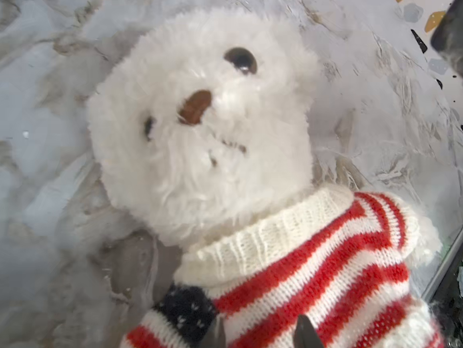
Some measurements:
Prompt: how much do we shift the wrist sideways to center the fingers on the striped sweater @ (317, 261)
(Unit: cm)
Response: 2.5 cm to the right

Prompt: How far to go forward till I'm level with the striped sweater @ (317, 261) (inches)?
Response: around 1.0 in

